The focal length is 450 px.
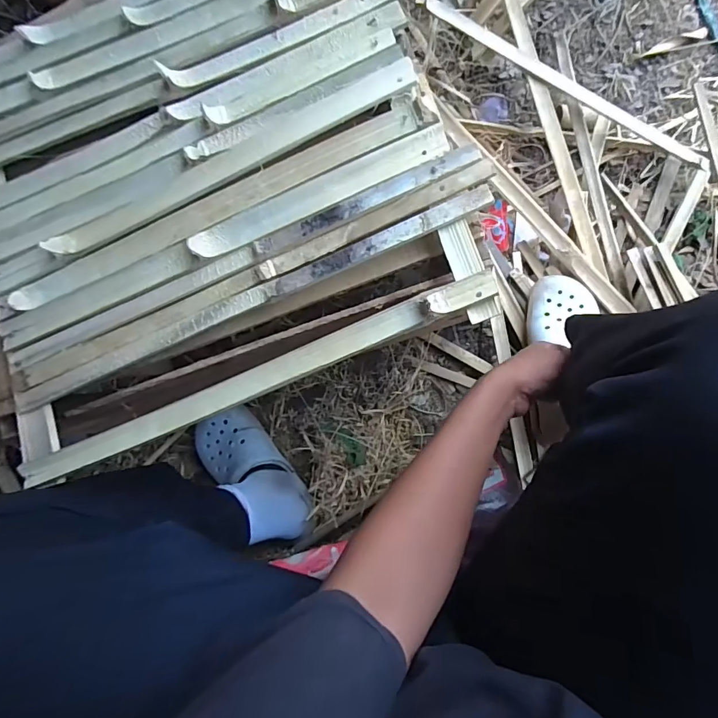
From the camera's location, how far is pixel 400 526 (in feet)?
1.27

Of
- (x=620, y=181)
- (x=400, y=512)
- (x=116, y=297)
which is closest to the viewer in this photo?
(x=400, y=512)

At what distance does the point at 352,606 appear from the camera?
343 millimetres

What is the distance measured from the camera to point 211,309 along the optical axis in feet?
1.53

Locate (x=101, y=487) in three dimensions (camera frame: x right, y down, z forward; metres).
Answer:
(-0.268, 0.134, 0.540)

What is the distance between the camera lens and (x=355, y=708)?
0.965ft

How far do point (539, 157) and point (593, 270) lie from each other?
239mm

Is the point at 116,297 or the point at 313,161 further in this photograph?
the point at 116,297

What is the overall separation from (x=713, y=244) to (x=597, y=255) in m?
0.21

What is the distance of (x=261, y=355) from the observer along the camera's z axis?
19.81 inches

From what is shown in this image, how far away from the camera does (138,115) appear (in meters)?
0.50

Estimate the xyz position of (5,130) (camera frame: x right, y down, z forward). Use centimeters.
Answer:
(-37.6, -25.2, 53.0)

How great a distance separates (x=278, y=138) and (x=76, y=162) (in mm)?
223

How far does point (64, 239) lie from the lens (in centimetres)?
50.2

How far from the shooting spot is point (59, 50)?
518 mm

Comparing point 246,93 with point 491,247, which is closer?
point 246,93

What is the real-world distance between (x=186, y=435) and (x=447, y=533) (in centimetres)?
62.0

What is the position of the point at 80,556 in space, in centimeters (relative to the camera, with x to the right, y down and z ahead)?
(-24.9, 17.8, 47.2)

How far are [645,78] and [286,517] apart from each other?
970 mm

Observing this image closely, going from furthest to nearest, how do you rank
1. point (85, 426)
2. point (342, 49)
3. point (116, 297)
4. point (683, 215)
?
1. point (683, 215)
2. point (85, 426)
3. point (116, 297)
4. point (342, 49)

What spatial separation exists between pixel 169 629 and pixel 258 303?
0.29m

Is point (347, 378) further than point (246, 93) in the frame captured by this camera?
Yes

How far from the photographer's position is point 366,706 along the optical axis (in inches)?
11.83
